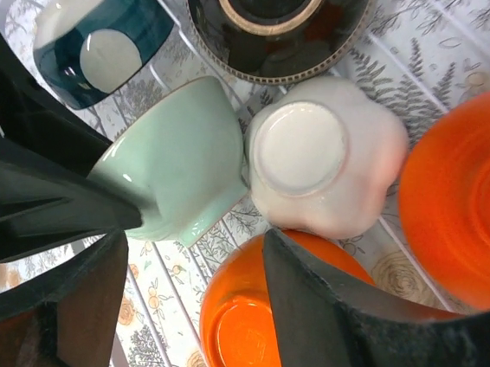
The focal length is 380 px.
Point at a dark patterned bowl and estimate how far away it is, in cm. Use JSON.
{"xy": [278, 27], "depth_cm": 18.0}
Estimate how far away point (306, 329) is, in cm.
9.0
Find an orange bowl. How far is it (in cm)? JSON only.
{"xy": [237, 325], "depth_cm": 19.9}
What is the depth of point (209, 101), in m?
0.202
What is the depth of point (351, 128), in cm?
19.3
